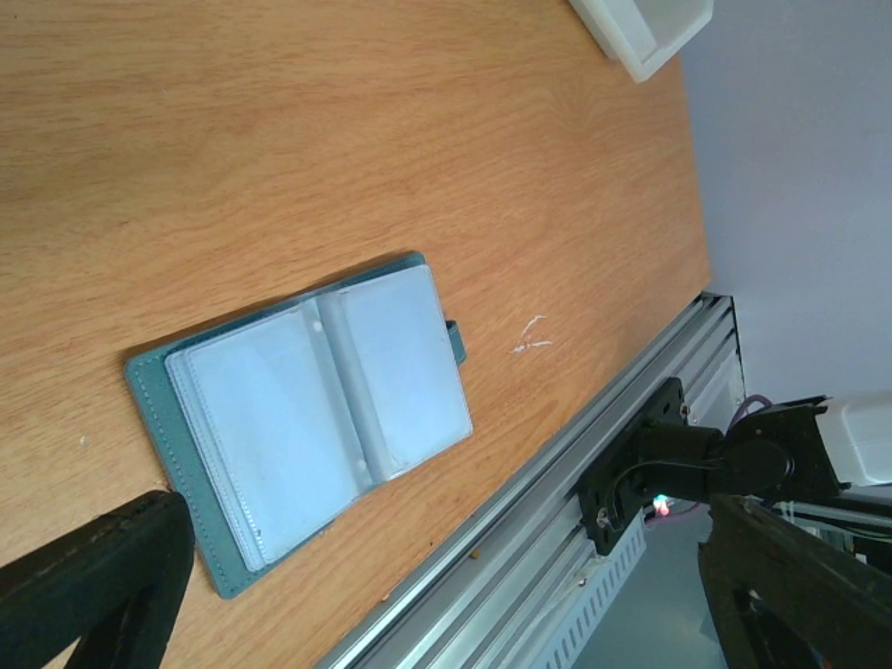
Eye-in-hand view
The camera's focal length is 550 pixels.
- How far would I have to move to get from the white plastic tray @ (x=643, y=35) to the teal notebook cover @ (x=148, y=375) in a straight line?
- 41.5 centimeters.
